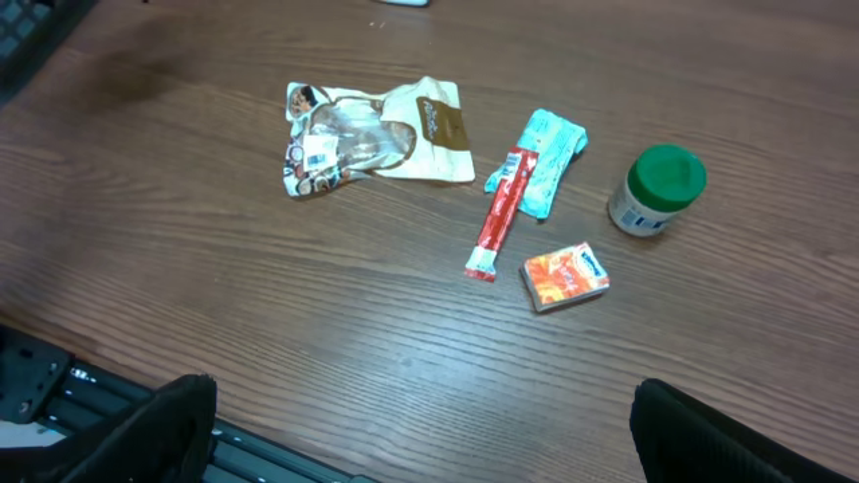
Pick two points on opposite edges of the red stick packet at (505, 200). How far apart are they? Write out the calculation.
Actual size ≈ 15.8 cm
Edge pixels: (478, 278), (524, 149)
Apparent size = √((524 - 478)² + (278 - 149)²) = 137 px
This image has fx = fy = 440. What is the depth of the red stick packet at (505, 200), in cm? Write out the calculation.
Depth = focal length · actual size / apparent size = 440 · 15.8 / 137 = 50.7 cm
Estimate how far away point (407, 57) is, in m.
0.604
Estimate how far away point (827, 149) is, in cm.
51.5
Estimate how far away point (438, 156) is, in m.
0.511
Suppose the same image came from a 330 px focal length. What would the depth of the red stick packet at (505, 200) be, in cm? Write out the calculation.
Depth = focal length · actual size / apparent size = 330 · 15.8 / 137 = 38.1 cm
